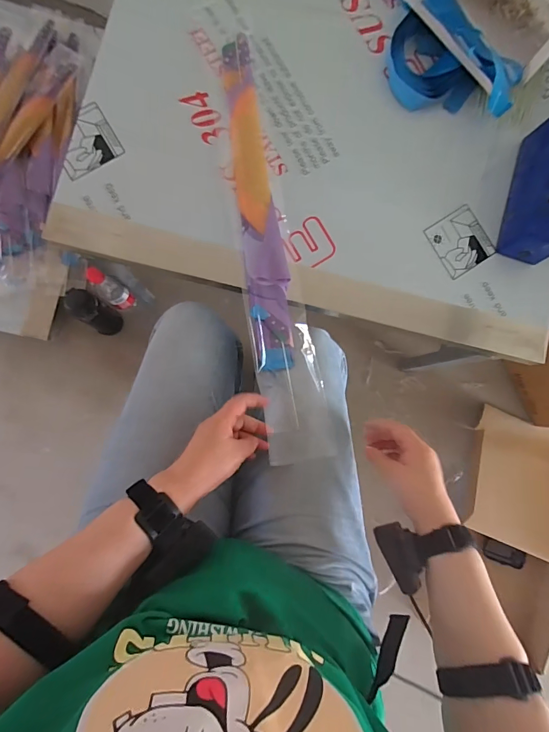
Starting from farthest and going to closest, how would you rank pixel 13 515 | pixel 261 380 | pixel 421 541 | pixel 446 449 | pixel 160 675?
pixel 446 449 > pixel 13 515 > pixel 261 380 > pixel 421 541 > pixel 160 675

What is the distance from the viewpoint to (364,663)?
15.07 inches

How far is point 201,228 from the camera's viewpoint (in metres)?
0.566

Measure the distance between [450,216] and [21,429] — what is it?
1042 mm

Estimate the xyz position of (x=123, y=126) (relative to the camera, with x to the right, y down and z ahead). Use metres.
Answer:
(-0.228, -0.364, 0.585)

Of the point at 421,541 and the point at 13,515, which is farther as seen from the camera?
the point at 13,515

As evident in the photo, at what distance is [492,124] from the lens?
62.3cm

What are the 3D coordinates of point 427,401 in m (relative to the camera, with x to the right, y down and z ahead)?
(0.423, 0.098, 1.068)

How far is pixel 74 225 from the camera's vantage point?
0.550 metres

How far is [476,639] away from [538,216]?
53.5 centimetres

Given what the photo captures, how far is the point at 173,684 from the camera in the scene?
0.228 metres

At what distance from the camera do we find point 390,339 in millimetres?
1009

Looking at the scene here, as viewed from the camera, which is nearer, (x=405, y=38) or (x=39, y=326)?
(x=405, y=38)

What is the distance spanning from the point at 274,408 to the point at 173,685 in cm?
31.2

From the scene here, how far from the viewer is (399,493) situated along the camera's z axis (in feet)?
1.476

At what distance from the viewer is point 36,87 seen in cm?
88.1

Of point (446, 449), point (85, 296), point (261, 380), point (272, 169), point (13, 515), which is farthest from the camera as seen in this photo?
point (446, 449)

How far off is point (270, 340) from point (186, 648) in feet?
1.150

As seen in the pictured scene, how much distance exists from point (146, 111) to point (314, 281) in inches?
14.53

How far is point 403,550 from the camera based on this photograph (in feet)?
1.386

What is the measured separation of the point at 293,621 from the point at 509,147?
2.425ft

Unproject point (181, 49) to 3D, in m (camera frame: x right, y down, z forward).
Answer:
(-0.142, -0.486, 0.592)

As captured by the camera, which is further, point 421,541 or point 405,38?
point 405,38
